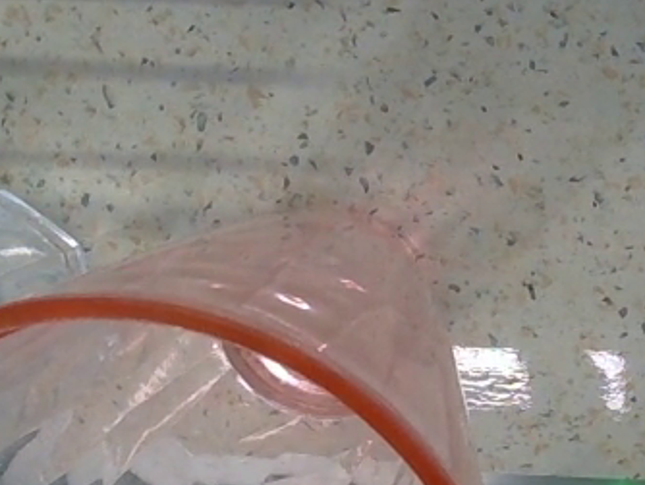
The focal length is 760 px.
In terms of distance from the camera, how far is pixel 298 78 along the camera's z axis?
208 mm

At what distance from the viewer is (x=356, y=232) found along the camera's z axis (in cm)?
21.2

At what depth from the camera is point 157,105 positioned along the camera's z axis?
0.709 ft

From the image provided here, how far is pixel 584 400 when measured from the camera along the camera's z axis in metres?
0.21

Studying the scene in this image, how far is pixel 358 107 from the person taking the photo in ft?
0.68

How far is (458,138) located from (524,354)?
0.07 m

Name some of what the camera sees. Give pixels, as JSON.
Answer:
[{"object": "pink-red cup", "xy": [315, 325]}]

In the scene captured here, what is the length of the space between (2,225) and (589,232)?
16.7 cm

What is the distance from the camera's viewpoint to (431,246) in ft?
0.69

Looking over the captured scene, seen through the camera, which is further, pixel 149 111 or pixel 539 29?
pixel 149 111

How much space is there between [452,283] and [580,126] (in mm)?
55

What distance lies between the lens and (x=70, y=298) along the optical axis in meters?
0.08

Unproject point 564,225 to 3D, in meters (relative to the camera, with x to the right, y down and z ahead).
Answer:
(0.067, -0.005, 0.203)

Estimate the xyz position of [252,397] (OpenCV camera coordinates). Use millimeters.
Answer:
(-20, 45, 222)

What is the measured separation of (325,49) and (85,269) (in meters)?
0.10

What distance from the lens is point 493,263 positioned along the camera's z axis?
0.21 metres

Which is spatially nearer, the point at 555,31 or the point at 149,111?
the point at 555,31
